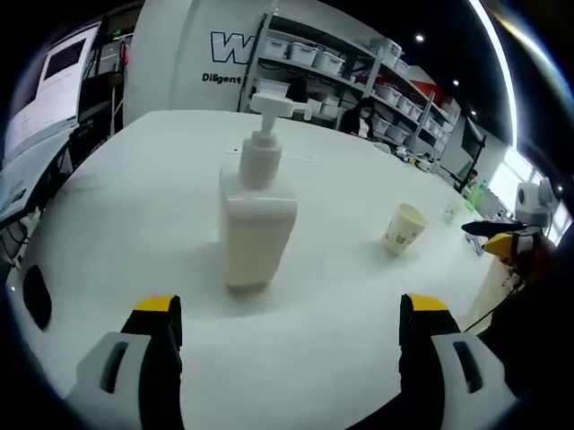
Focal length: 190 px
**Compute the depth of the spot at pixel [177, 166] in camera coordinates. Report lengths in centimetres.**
Roughly 36.6 centimetres from the viewpoint.

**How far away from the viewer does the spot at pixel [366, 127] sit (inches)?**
The depth is 86.2 inches.

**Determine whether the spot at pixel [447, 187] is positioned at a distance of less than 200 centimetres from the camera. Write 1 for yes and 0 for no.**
1

